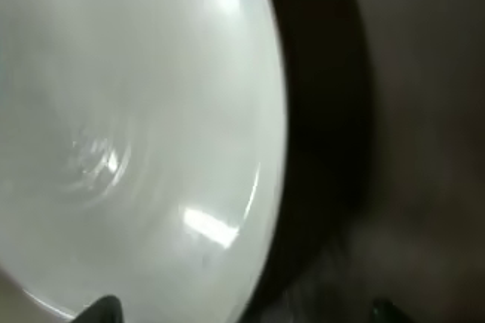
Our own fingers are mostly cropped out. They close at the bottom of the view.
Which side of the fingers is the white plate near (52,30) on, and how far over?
Left 6 centimetres
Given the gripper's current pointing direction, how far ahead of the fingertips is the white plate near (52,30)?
~8 centimetres
